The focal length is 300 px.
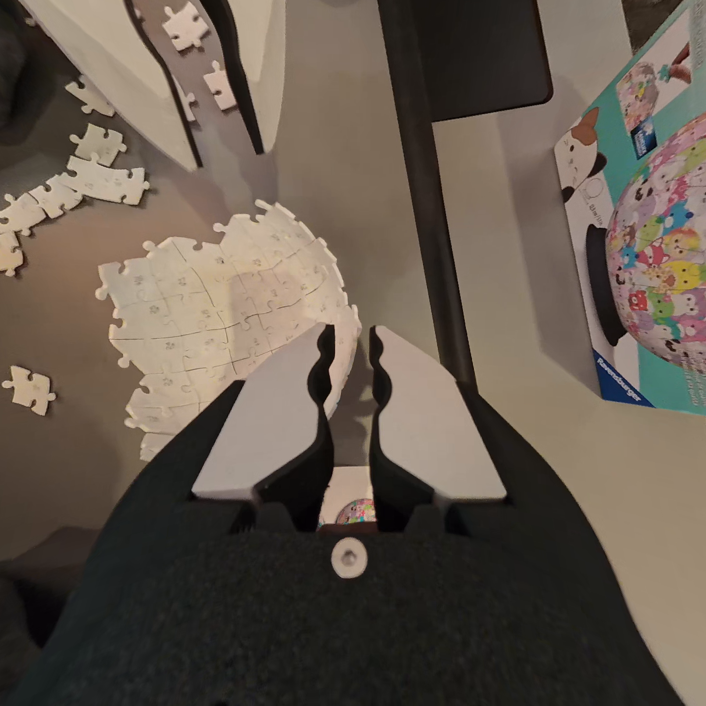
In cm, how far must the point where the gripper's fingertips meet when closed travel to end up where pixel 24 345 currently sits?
25.8

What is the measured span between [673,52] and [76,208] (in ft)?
1.220

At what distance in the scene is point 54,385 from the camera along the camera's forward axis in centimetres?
22.1

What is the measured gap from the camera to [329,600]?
0.044 m

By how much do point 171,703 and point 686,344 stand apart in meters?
0.233

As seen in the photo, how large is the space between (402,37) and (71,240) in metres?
0.296

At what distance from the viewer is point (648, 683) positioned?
0.134ft

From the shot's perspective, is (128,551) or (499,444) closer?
(128,551)

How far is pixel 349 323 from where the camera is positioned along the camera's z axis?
6.14 inches

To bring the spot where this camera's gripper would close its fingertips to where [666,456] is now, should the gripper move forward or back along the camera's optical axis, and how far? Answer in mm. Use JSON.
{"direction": "forward", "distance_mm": 69}

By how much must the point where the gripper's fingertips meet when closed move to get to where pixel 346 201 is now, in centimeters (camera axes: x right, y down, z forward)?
(-0.4, -10.4, 8.0)

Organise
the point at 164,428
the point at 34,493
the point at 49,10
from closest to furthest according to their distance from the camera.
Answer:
1. the point at 49,10
2. the point at 164,428
3. the point at 34,493

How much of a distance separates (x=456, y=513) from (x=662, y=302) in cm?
18.9

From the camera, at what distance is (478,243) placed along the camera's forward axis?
0.221 meters

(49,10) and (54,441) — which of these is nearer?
(49,10)

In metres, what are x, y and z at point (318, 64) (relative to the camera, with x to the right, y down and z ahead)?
(-0.026, -0.221, 0.227)

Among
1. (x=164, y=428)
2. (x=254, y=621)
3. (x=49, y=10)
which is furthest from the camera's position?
(x=164, y=428)

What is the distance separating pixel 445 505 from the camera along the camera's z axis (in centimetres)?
6.2

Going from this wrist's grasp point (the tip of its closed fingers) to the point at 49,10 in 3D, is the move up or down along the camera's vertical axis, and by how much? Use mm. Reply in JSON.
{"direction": "up", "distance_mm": 70}

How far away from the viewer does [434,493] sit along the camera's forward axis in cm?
6.3

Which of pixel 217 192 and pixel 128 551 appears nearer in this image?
pixel 128 551

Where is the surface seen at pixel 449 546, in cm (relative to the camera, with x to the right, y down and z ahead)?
(1.6, 3.3, 5.1)

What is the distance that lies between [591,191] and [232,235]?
231 millimetres

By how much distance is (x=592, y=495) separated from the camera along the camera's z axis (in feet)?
0.696

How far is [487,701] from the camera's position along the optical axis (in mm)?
36

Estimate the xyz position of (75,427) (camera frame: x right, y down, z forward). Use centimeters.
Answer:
(-20.5, 5.5, 21.9)

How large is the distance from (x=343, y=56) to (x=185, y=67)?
0.402ft
